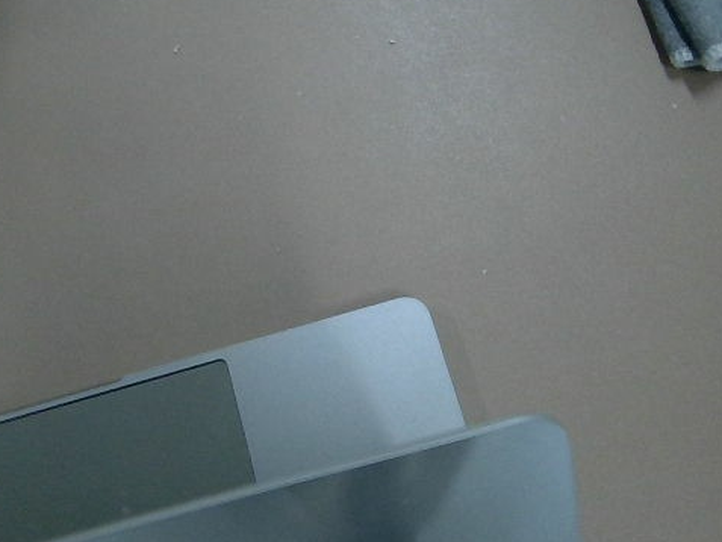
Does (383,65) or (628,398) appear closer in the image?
(628,398)

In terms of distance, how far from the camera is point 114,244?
0.300 m

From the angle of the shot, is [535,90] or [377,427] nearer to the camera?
[377,427]

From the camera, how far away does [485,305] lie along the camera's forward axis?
0.293 m

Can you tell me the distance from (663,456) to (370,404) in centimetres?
11.8

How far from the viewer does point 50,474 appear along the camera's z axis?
0.268 meters

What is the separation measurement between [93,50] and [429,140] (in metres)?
0.160

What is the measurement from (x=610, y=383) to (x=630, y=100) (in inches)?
4.97

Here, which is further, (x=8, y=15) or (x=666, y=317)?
(x=8, y=15)

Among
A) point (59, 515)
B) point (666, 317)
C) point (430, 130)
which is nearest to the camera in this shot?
point (59, 515)

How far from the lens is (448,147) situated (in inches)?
12.23

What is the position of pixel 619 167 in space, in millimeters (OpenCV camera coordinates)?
(112, -45, 308)

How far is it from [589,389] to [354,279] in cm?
10.6

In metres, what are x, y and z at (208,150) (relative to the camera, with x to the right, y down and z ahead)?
(-0.068, -0.053, 0.311)

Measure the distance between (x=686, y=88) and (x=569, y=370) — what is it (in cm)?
13.9

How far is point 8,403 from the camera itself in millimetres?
283

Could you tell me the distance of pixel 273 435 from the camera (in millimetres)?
271

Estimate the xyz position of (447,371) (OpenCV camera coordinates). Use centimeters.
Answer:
(3.4, 4.0, 27.8)

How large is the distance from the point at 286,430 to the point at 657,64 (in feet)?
0.753

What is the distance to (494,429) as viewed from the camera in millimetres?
177

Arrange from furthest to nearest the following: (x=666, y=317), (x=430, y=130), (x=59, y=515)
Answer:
(x=430, y=130)
(x=666, y=317)
(x=59, y=515)

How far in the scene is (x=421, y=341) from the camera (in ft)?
0.923

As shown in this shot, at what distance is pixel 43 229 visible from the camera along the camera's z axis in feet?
0.991
